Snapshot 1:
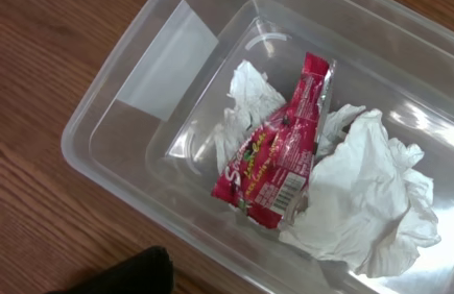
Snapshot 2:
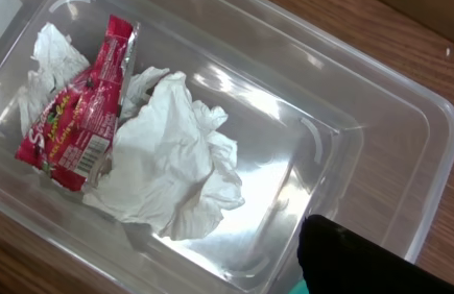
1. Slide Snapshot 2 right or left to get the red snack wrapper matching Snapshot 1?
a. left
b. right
b
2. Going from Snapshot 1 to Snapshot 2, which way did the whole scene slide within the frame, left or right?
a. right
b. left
b
